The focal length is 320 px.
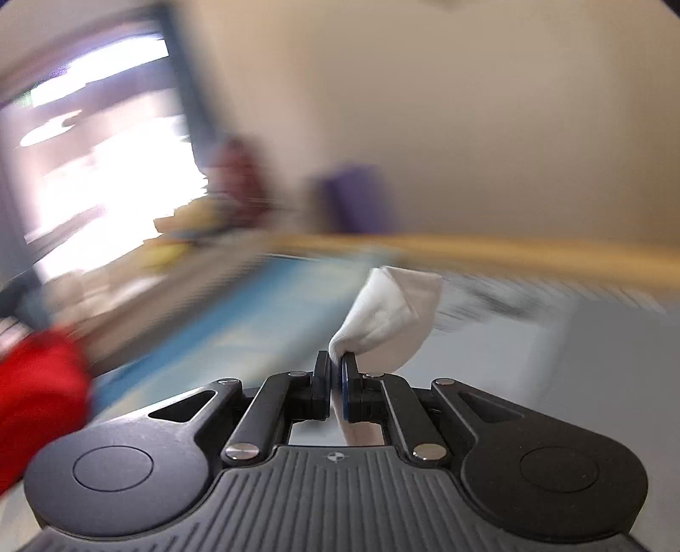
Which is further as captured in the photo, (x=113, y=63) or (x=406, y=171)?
(x=113, y=63)

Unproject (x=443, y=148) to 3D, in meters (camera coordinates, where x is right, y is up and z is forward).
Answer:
(0.326, 0.426, 0.870)

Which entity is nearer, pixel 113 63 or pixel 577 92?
pixel 577 92

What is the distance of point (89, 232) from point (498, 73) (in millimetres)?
2141

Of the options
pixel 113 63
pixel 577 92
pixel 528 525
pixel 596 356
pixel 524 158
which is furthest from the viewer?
pixel 113 63

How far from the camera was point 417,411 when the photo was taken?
74mm

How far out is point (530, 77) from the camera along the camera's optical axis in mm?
558

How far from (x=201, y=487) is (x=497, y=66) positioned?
93.6 centimetres

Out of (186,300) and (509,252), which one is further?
(186,300)

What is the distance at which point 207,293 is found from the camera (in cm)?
109.5

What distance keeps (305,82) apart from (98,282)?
1.16 m

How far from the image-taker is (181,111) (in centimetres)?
142.2

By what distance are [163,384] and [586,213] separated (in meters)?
1.12

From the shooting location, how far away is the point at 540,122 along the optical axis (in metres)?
0.61

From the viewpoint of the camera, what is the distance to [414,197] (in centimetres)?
105.1

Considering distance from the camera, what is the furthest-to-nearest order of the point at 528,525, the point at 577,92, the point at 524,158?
the point at 524,158
the point at 577,92
the point at 528,525

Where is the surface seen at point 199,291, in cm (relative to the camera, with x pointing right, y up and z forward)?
(-53.3, -1.8, 114.5)

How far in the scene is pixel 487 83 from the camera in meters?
0.65

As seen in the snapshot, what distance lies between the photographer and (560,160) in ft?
2.05

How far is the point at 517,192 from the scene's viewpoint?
770 millimetres

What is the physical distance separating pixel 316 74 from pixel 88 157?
1.50m

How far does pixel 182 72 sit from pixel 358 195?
53.16 inches

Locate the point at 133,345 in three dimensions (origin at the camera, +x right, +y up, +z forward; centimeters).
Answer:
(-70.1, -19.8, 91.4)
